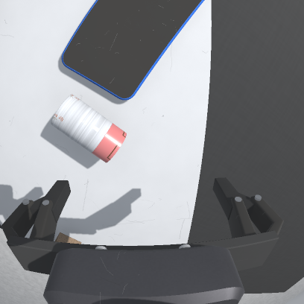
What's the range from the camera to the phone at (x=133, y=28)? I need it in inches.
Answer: Around 5.8 in
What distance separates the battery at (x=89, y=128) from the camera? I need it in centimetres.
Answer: Around 15.7 cm
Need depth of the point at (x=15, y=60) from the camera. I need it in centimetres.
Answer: Around 15.3 cm
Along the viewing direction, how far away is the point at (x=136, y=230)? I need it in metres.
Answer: Around 0.249 m
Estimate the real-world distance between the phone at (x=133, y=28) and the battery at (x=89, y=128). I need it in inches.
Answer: Around 3.6 in
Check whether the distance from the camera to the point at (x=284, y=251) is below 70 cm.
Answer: Yes
